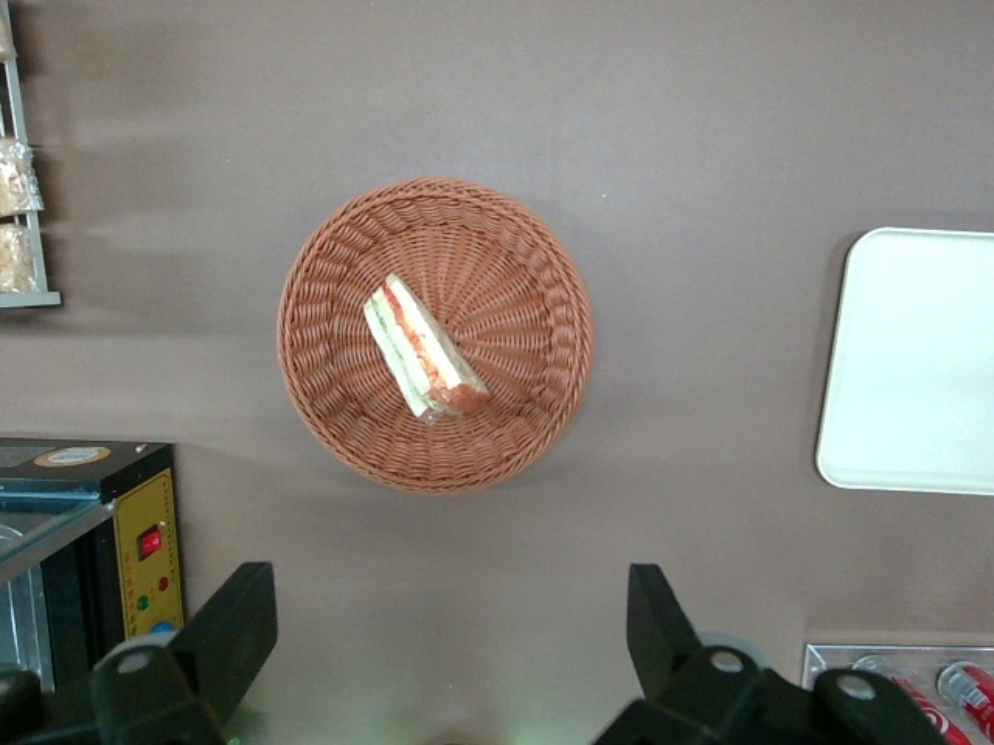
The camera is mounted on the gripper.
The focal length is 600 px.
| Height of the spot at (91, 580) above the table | 13 centimetres. |
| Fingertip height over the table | 46 centimetres. |
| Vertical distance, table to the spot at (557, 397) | 4 centimetres. |
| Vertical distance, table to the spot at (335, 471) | 0 centimetres. |
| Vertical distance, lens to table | 61 centimetres. |
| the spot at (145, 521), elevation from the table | 7 centimetres. |
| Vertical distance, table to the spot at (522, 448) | 5 centimetres. |
